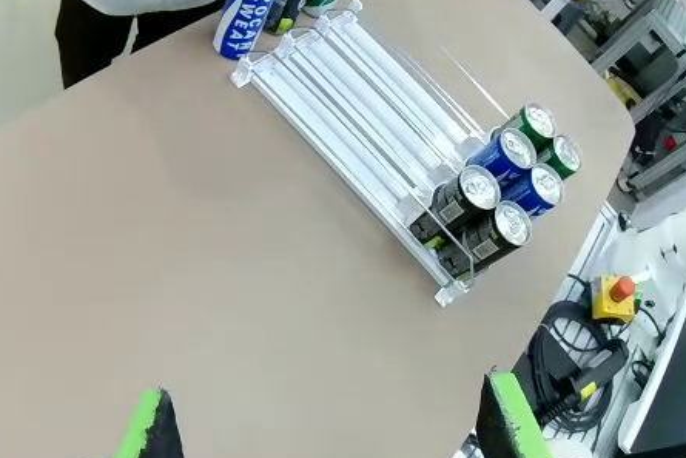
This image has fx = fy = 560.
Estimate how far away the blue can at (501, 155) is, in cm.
62.0
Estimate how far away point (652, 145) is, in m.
2.26
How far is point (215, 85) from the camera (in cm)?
65.1
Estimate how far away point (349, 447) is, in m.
0.54
